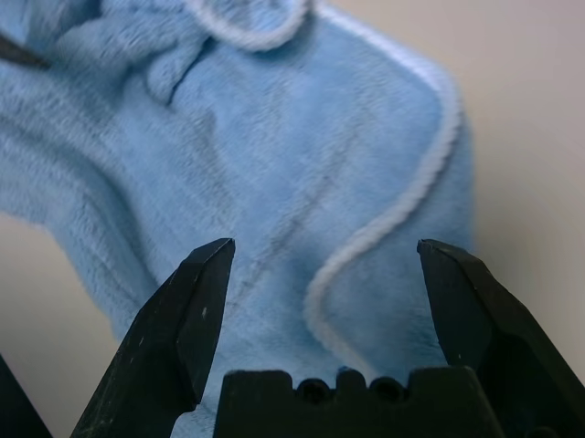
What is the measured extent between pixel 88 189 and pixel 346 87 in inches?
5.70

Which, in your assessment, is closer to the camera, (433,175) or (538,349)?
(538,349)

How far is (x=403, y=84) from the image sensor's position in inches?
7.09

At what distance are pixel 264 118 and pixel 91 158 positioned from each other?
3.81 inches

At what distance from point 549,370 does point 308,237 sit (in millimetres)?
122

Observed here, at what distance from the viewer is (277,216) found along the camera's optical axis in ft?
0.596

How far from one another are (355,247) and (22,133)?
189mm

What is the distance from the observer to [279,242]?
0.183 m

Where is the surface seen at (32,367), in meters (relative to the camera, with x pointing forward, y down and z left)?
(0.204, 0.084, 0.146)

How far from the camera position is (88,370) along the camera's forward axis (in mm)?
200

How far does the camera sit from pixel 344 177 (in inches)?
7.08

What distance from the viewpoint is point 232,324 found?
186 mm

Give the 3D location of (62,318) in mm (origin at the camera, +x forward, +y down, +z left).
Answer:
(205, 56, 129)

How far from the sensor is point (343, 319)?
17.9 cm

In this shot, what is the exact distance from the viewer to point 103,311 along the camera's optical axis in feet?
0.650

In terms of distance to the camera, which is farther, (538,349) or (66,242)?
(66,242)

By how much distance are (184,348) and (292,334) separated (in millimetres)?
108

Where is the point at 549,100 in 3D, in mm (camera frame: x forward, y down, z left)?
(174, -59, -128)

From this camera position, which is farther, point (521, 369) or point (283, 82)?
point (283, 82)

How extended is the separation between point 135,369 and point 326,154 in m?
0.135

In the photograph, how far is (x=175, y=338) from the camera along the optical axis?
0.255 ft
